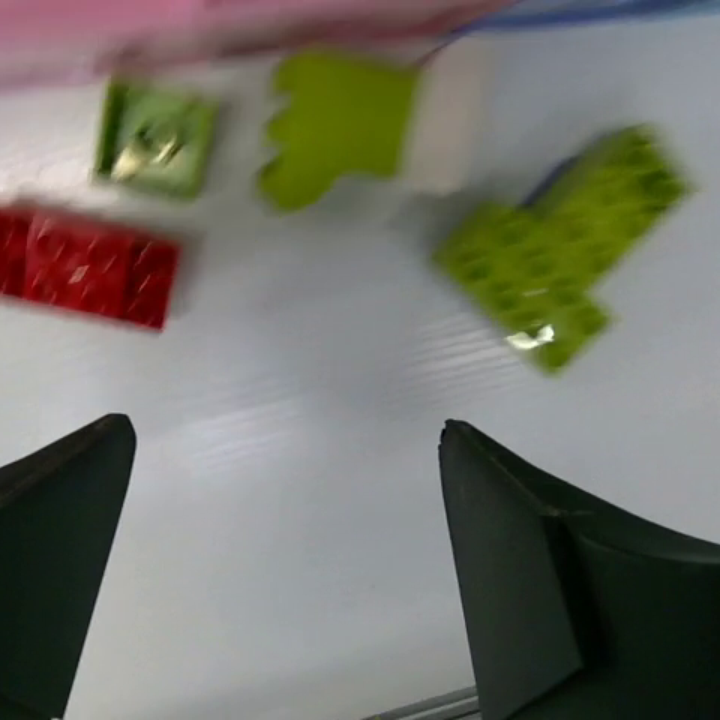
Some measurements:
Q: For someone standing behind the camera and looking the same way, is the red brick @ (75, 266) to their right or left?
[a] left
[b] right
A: a
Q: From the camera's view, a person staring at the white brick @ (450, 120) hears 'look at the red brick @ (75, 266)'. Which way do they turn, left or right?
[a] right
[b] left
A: b
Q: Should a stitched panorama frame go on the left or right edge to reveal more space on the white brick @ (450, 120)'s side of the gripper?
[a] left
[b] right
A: b
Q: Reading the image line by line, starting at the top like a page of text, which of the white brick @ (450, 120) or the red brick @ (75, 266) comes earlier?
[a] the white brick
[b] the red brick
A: a
